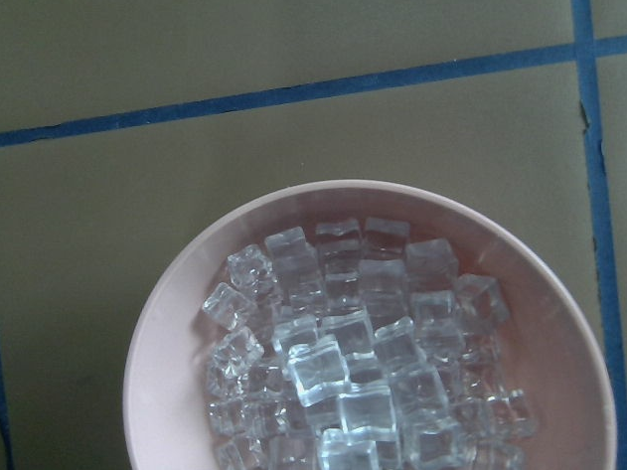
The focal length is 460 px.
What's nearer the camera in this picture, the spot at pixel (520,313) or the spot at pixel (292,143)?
the spot at pixel (520,313)

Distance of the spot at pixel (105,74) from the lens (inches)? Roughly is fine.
12 inches

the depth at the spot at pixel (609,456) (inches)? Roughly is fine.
7 inches

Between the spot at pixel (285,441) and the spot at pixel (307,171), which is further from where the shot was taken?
the spot at pixel (307,171)

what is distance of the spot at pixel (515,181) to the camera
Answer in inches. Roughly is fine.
11 inches

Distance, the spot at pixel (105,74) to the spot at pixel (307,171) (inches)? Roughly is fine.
6 inches

